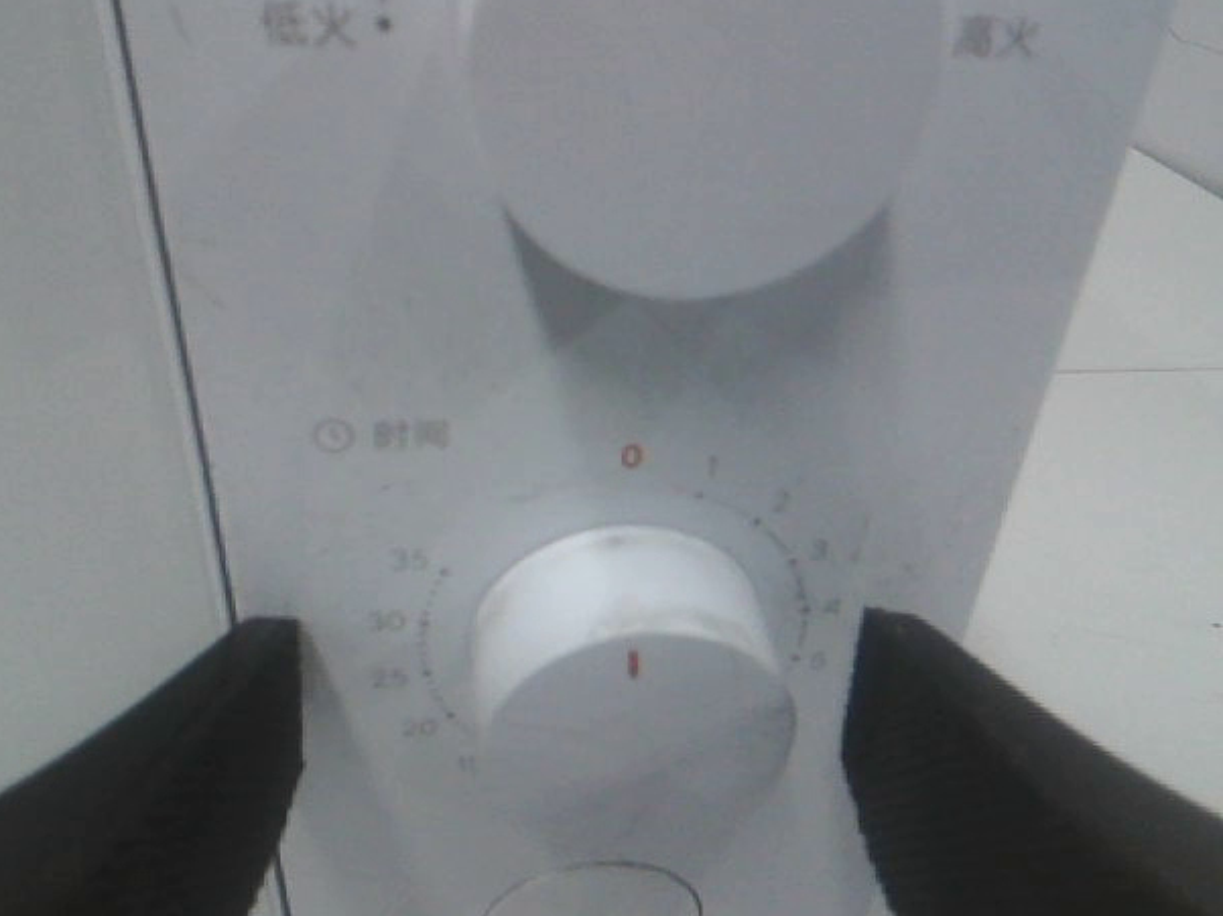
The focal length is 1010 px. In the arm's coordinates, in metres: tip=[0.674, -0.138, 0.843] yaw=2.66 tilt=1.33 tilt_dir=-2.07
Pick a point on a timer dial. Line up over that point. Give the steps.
Timer dial: at (628, 677)
Going straight down, the gripper lands at: (574, 686)
Error right in the image ≈ 0.005 m
Error up in the image ≈ -0.008 m
Image right, in the arm's axes = (cos(yaw), sin(yaw)) = (cos(2.66), sin(2.66)) = (-0.886, 0.463)
Image up, in the arm's axes = (-sin(yaw), cos(yaw)) = (-0.463, -0.886)
Move = error right × image right + error up × image up = 0.005 × (-0.886, 0.463) + (-0.008) × (-0.463, -0.886) = (-0.001, 0.009) m
Goal = tip + move = (0.674, -0.138) + (-0.001, 0.009) = (0.673, -0.129) m
Length of the move = √((-0.001)² + 0.009²) = 0.009 m
Already lined up (within 0.02 m)? 0.009 < 0.02, so yes
